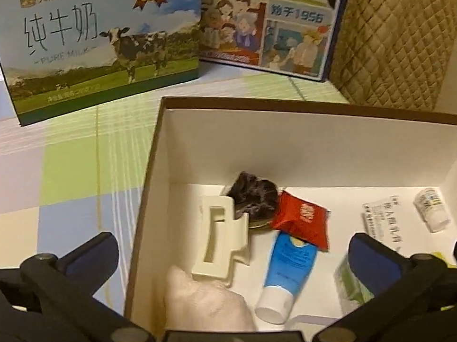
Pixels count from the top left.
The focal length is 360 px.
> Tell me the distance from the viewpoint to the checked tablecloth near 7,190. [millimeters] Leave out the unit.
350
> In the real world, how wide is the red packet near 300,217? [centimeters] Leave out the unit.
3.7
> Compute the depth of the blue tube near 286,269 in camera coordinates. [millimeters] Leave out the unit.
300
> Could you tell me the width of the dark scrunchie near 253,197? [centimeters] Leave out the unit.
4.9
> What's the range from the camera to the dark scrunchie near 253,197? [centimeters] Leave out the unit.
33.8
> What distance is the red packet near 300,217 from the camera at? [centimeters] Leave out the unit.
32.2
